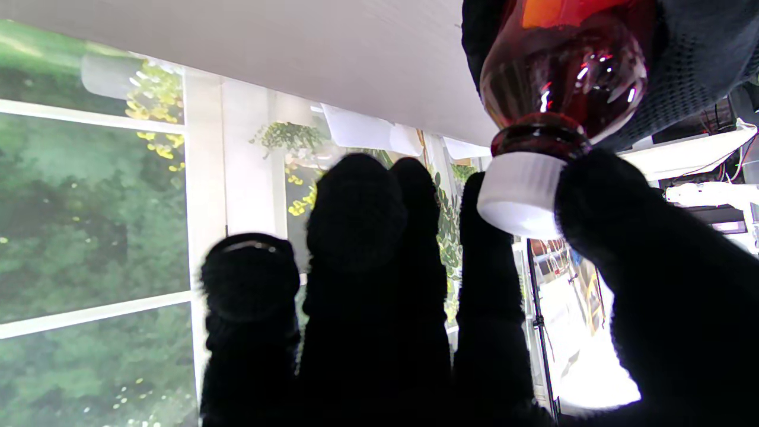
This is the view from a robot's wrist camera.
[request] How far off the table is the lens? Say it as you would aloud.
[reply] Twenty-five centimetres.
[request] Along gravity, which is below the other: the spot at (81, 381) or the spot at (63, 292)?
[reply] The spot at (63, 292).
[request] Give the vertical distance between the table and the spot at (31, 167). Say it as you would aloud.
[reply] Fourteen centimetres.
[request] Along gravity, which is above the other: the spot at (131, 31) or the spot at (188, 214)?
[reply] The spot at (188, 214).
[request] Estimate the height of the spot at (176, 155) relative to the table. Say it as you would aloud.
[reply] Eleven centimetres.
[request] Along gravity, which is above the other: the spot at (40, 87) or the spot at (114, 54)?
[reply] The spot at (40, 87).
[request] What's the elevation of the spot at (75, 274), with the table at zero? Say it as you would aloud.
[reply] Twenty-four centimetres.
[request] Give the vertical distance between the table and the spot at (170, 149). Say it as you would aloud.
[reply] Eleven centimetres.
